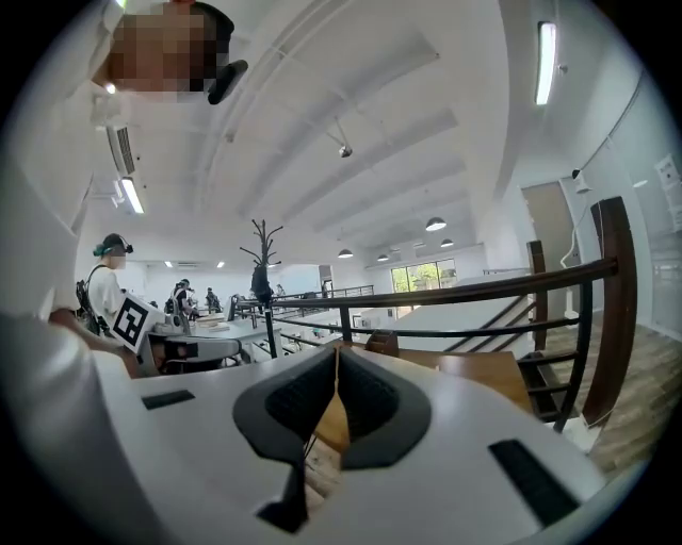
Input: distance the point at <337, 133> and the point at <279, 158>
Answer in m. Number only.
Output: 1.24
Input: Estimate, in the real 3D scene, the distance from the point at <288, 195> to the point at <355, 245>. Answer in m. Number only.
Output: 3.23
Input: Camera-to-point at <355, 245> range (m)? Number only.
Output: 6.35
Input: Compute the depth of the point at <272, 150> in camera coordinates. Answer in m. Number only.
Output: 2.50
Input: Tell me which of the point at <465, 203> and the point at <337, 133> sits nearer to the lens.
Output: point at <337, 133>
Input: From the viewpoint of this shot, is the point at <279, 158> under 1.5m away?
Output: No
